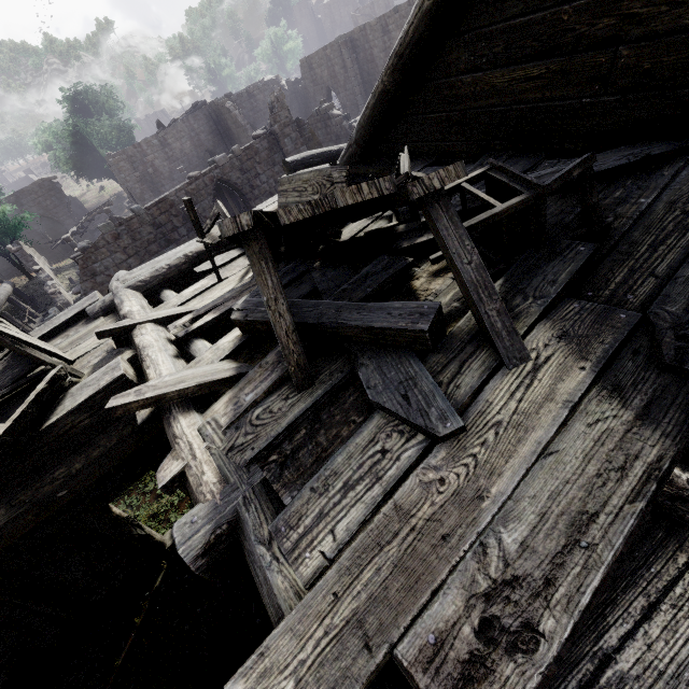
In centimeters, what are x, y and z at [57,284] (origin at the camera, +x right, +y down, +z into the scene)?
(-1835, -382, 2203)

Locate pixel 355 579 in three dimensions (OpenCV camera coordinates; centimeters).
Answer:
(5, 99, 145)

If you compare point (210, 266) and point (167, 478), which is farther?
point (210, 266)

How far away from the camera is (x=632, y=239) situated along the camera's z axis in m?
2.28

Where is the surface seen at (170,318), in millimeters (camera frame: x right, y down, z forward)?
(-2113, -321, 4188)

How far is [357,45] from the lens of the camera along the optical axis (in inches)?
1102

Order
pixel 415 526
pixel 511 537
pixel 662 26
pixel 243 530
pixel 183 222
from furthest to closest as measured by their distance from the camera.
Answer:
1. pixel 183 222
2. pixel 662 26
3. pixel 243 530
4. pixel 415 526
5. pixel 511 537

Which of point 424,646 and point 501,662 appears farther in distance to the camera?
point 424,646

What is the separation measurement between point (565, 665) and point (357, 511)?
2.91 ft

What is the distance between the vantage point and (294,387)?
8.04 feet

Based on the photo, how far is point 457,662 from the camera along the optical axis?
3.82 ft

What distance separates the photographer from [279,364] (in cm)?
263

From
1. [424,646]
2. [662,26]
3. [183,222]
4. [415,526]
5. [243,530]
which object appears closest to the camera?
[424,646]

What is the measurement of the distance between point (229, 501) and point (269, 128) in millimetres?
20348

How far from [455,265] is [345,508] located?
57.1 inches

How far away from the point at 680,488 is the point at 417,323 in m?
1.32

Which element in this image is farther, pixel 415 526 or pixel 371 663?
pixel 415 526

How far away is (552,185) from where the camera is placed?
210cm

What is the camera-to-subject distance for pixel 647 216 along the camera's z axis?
2383 millimetres

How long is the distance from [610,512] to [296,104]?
147ft

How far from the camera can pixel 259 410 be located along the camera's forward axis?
2.39 m

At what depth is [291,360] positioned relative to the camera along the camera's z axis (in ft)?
7.59

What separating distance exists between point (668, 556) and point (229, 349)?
2.98 m
